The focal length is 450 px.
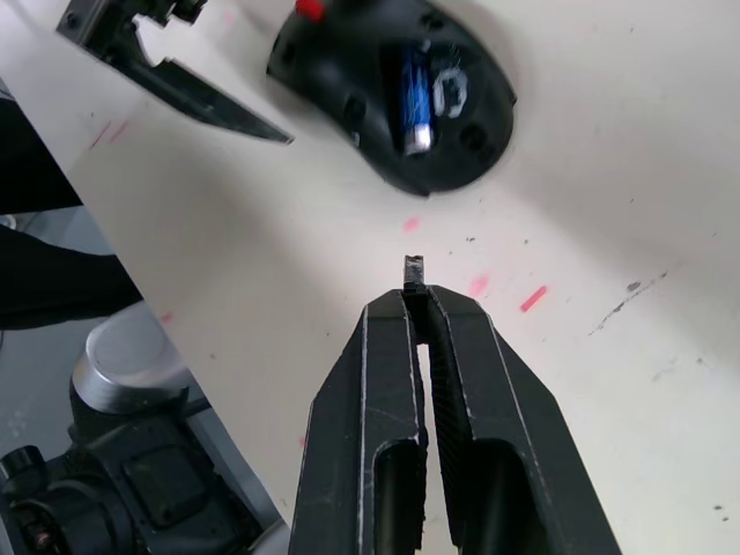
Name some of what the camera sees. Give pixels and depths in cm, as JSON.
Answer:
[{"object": "blue battery", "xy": [413, 103], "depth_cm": 16.1}, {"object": "tiny dark receiver", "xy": [415, 272], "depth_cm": 10.0}]

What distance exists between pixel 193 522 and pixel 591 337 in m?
0.313

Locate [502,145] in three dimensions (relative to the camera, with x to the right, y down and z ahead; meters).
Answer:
(0.051, -0.049, 0.167)

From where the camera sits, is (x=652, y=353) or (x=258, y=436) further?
(x=258, y=436)

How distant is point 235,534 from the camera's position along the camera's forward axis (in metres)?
0.334

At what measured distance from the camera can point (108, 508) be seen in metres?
0.303

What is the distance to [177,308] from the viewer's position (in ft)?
0.742

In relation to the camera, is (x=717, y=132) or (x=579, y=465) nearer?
(x=579, y=465)

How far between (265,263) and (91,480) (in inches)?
9.45

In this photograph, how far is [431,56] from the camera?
0.521 feet

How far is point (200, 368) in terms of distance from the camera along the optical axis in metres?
0.217

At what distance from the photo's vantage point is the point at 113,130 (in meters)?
0.257

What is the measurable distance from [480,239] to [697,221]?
2.76 inches

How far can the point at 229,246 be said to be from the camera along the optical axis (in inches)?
8.51

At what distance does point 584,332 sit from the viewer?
0.153 meters

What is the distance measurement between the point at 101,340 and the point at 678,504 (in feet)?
1.398

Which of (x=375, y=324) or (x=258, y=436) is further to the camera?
(x=258, y=436)

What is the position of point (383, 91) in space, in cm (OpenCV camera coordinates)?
(0.6, -6.7, 16.3)
